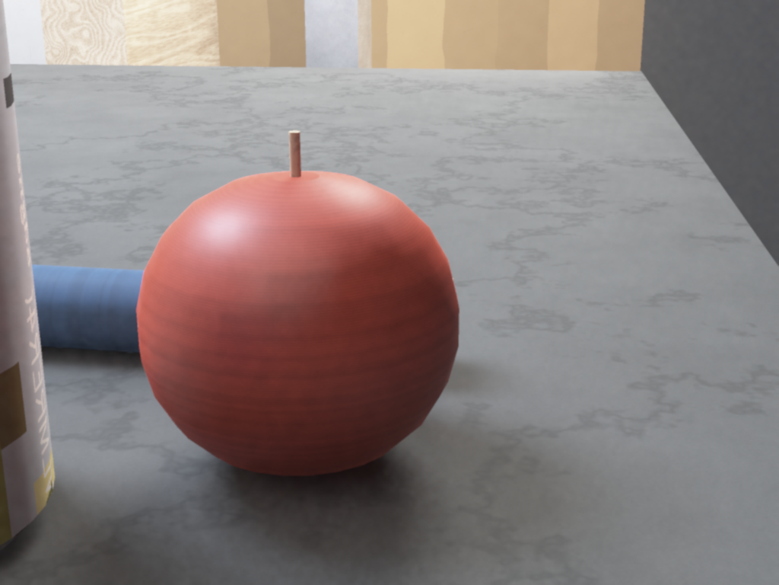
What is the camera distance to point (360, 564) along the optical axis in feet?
0.746

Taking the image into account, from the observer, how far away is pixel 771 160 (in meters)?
0.442

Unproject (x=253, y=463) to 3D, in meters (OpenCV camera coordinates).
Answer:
(-0.030, 0.038, 0.245)

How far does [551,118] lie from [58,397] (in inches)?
19.87

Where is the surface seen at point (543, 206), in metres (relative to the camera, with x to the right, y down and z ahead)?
(0.071, -0.039, 0.514)

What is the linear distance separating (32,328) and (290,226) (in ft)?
0.188

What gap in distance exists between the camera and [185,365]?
0.771 feet

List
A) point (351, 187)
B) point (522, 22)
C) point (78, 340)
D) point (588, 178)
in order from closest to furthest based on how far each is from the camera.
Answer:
point (351, 187) < point (78, 340) < point (588, 178) < point (522, 22)

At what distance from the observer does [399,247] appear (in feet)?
0.787

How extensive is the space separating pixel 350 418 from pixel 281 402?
0.051ft

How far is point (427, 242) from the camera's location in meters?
0.250

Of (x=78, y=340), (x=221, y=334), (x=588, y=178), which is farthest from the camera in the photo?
(x=588, y=178)

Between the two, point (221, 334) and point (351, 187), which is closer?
point (221, 334)

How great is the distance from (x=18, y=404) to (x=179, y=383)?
3.3cm

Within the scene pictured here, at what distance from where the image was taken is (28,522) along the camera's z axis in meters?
0.231

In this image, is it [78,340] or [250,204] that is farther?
[78,340]

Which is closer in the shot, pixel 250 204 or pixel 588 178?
pixel 250 204

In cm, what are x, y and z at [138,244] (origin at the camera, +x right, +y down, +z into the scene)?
(-10.2, -1.9, 45.5)

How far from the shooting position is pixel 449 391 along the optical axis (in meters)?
0.311

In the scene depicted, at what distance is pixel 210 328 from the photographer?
230 mm

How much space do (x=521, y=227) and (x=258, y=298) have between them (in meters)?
0.267

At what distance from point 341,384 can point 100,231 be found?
10.79 inches

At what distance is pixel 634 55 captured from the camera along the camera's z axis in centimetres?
329.8
